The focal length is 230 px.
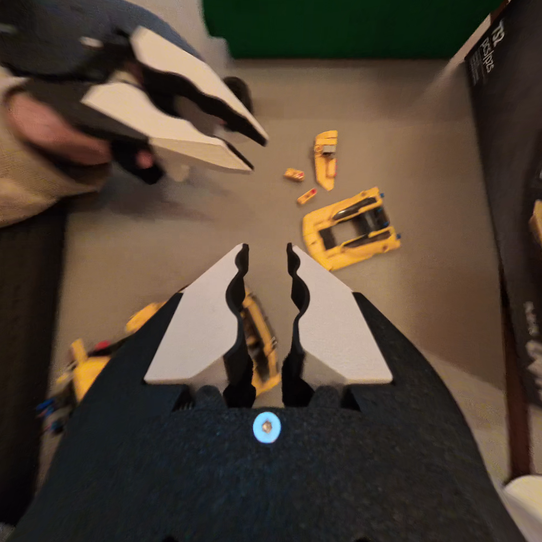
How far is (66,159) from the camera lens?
0.674 ft

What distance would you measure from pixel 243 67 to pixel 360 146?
17.8 cm

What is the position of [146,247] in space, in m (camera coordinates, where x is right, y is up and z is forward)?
(-0.151, 0.028, 0.275)

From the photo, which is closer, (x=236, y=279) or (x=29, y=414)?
(x=236, y=279)

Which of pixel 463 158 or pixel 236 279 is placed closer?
pixel 236 279

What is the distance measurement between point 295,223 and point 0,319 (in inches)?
13.88

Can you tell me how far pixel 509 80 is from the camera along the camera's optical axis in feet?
0.71

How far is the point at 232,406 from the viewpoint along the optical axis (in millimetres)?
226

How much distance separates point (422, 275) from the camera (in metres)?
0.25

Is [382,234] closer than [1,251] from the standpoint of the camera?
Yes

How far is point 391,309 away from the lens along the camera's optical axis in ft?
0.81

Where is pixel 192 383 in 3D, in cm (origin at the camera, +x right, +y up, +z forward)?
(-2.2, -3.1, 6.3)

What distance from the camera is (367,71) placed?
0.897 feet

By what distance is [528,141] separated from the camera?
0.20 m

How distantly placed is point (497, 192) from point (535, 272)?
0.09m

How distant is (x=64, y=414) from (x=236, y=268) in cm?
29.0

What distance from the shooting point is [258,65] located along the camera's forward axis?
0.934ft

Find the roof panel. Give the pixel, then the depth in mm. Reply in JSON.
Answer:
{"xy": [349, 231], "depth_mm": 259}
